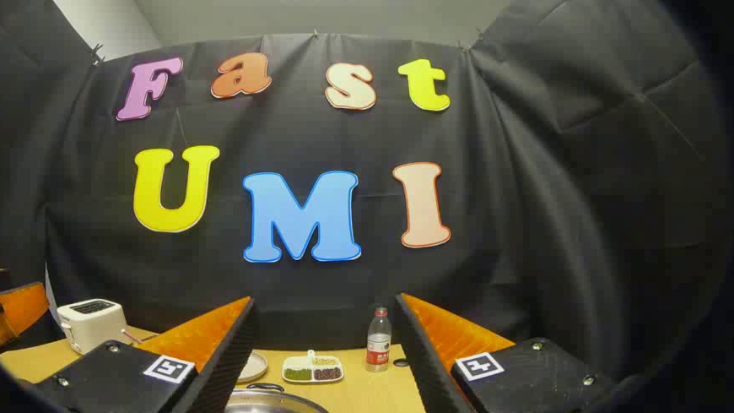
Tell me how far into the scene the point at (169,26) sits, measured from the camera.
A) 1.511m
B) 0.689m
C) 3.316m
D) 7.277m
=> A) 1.511m
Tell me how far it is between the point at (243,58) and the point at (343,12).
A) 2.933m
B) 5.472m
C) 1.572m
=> C) 1.572m
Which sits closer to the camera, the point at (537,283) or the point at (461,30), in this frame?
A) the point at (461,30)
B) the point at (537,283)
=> B) the point at (537,283)
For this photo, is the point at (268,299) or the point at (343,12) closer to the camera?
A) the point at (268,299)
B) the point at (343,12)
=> A) the point at (268,299)
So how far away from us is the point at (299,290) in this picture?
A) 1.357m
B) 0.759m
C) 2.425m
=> B) 0.759m
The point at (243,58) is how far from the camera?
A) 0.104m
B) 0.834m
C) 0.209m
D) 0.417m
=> B) 0.834m
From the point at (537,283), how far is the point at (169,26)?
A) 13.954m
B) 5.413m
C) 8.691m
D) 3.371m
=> D) 3.371m
